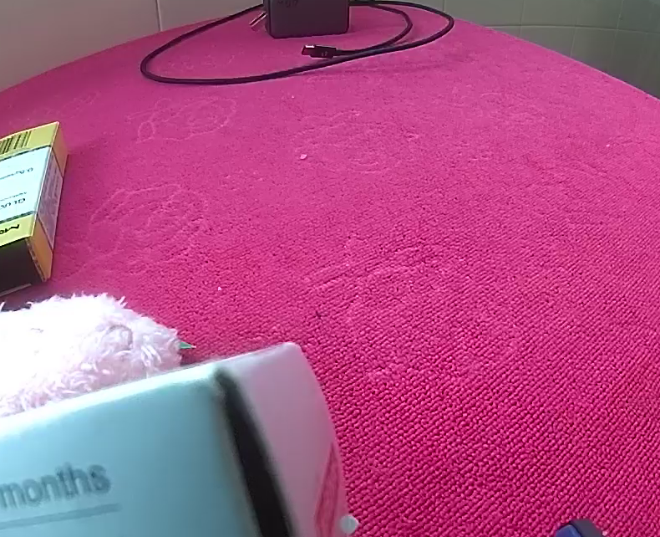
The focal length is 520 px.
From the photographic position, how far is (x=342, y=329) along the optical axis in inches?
6.07

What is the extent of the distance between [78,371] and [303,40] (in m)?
0.373

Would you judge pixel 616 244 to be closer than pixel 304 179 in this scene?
Yes

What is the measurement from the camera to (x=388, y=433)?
126 mm

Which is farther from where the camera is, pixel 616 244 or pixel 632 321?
pixel 616 244

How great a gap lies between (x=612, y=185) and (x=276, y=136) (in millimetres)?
168

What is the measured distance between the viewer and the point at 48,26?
378 mm

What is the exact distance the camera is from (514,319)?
0.158 metres

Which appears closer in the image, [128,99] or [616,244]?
[616,244]

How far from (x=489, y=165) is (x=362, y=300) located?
0.113 metres

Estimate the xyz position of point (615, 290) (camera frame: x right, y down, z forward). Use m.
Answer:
(0.104, 0.004, 0.169)

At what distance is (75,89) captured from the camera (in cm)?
34.6

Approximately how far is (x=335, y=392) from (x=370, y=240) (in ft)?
0.226

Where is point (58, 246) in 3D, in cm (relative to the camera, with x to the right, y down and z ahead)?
(-11.1, -1.4, 19.2)

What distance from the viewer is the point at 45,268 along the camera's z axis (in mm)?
174

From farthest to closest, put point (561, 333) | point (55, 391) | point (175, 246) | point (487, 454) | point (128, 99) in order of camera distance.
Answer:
1. point (128, 99)
2. point (175, 246)
3. point (561, 333)
4. point (487, 454)
5. point (55, 391)

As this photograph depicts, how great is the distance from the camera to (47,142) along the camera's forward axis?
0.221 m

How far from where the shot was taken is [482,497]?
0.367ft

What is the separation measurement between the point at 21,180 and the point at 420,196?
0.170m

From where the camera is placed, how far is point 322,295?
166 millimetres

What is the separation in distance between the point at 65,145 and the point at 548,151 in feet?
0.861

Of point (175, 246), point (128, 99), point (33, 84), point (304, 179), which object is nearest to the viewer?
point (175, 246)

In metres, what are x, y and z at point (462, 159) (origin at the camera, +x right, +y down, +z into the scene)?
(0.062, -0.053, 0.237)
